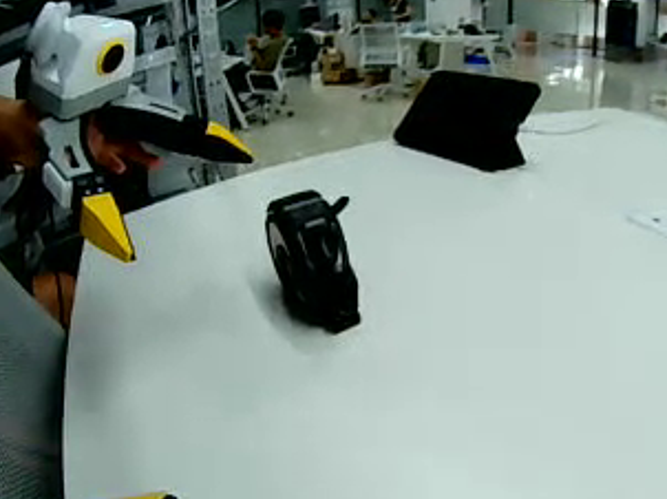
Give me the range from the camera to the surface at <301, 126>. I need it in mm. 3892 mm
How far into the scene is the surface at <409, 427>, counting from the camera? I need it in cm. 25.3 cm
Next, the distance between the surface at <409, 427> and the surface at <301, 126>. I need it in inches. 150.7 in
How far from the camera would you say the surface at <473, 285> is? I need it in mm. 371 mm
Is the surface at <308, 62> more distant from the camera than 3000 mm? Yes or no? yes
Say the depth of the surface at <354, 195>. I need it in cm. 58.0 cm
